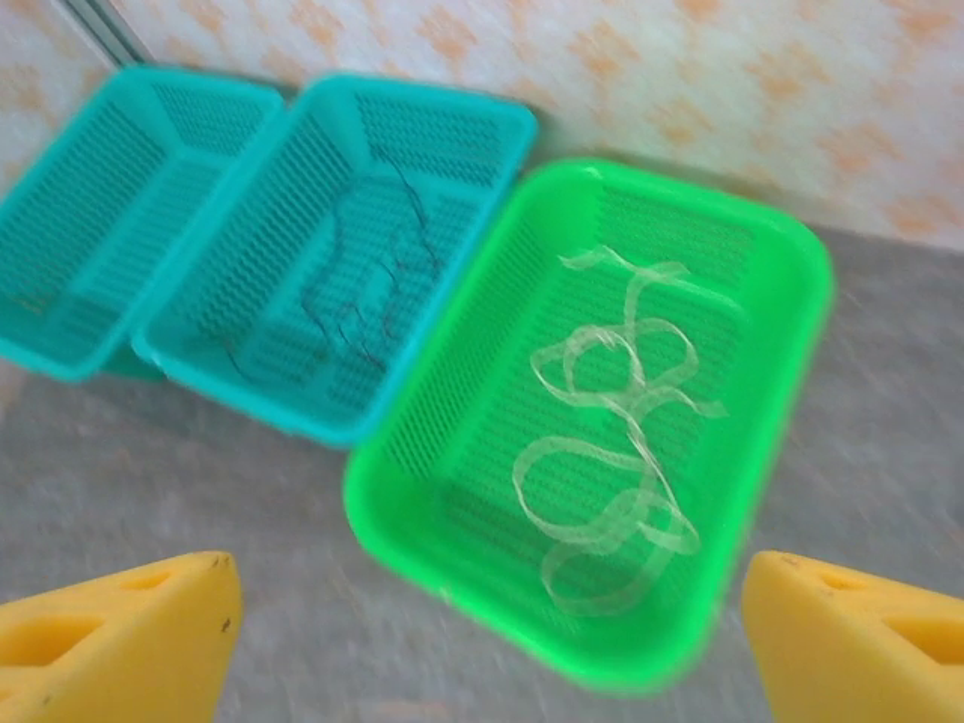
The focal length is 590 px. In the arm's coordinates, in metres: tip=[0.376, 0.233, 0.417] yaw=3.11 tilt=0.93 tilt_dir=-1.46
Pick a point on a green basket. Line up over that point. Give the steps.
Green basket: at (439, 407)
Where the gripper would land: (584, 633)
Offset right in the picture: about -0.108 m
Offset up in the picture: about 0.173 m
Picture right, in the arm's axes = (cos(yaw), sin(yaw)) = (cos(3.11), sin(3.11)) = (-1.000, 0.032)
Picture up, in the arm's axes = (-sin(yaw), cos(yaw)) = (-0.032, -1.000)
Move = offset right * picture right + offset up * picture up = -0.108 * (-1.000, 0.032) + 0.173 * (-0.032, -1.000) = (0.102, -0.176) m
Goal = tip + move = (0.376, 0.233) + (0.102, -0.176) = (0.478, 0.057) m
Distance to move = sqrt(0.102^2 + (-0.176)^2) = 0.203 m
Lined up before moving (within 0.02 m)? 0.203 >= 0.02, so no
